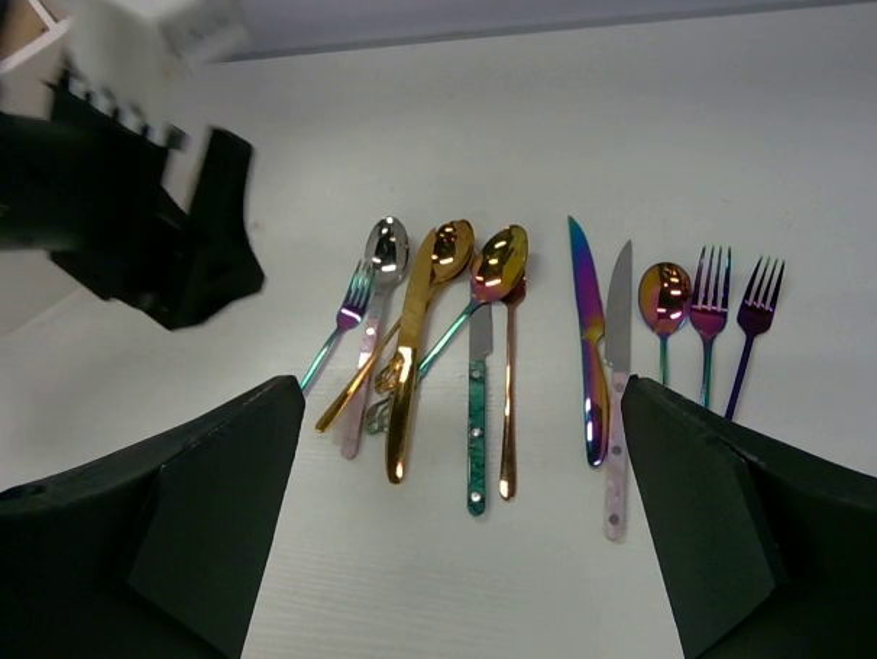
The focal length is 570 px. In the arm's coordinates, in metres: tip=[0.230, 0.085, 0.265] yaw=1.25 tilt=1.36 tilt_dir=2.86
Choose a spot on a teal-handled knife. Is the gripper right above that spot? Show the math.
Teal-handled knife: at (481, 325)
Spot straight below the gripper: (538, 529)
Offset right in the picture ≈ -0.037 m
Offset up in the picture ≈ 0.156 m
Picture right, in the arm's axes = (cos(yaw), sin(yaw)) = (cos(1.25), sin(1.25)) = (0.315, 0.949)
Picture up, in the arm's axes = (-sin(yaw), cos(yaw)) = (-0.949, 0.315)
Move = offset right × picture right + offset up × picture up = -0.037 × (0.315, 0.949) + 0.156 × (-0.949, 0.315) = (-0.160, 0.014) m
New position = tip + move = (0.230, 0.085) + (-0.160, 0.014) = (0.070, 0.099) m
Length of the move = √((-0.160)² + 0.014²) = 0.161 m
Lined up (within 0.02 m)? 0.161 ≥ 0.02, so no
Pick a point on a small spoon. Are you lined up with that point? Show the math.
Small spoon: at (663, 297)
Spot straight below the gripper: (538, 529)
Offset right in the picture ≈ 0.103 m
Offset up in the picture ≈ 0.157 m
Picture right, in the arm's axes = (cos(yaw), sin(yaw)) = (cos(1.25), sin(1.25)) = (0.315, 0.949)
Picture up, in the arm's axes = (-sin(yaw), cos(yaw)) = (-0.949, 0.315)
Move = offset right × picture right + offset up × picture up = 0.103 × (0.315, 0.949) + 0.157 × (-0.949, 0.315) = (-0.117, 0.147) m
New position = tip + move = (0.230, 0.085) + (-0.117, 0.147) = (0.113, 0.232) m
Length of the move = √((-0.117)² + 0.147²) = 0.188 m
Lined up (within 0.02 m)? 0.188 ≥ 0.02, so no
